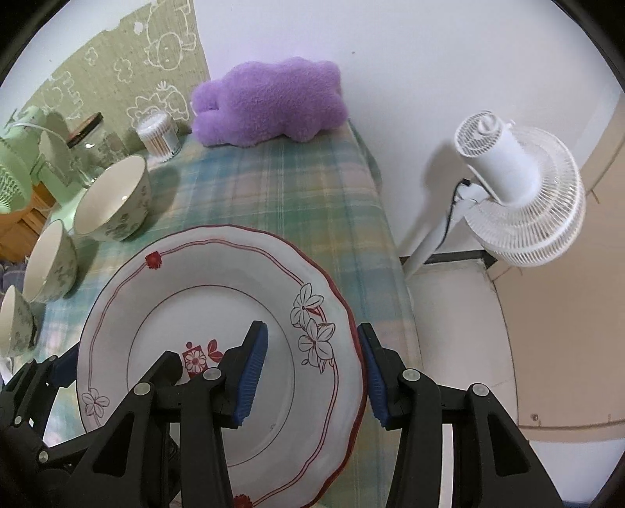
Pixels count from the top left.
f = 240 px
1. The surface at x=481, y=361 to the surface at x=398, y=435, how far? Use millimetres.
Somewhere around 987mm.
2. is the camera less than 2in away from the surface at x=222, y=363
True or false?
false
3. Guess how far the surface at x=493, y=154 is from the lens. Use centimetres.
Maybe 23.3cm.
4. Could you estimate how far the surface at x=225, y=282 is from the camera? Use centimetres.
It's 14.3cm away.
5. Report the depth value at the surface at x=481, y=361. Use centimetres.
Maybe 80.8cm.
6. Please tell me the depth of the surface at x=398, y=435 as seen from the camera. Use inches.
It's roughly 6.1in from the lens.
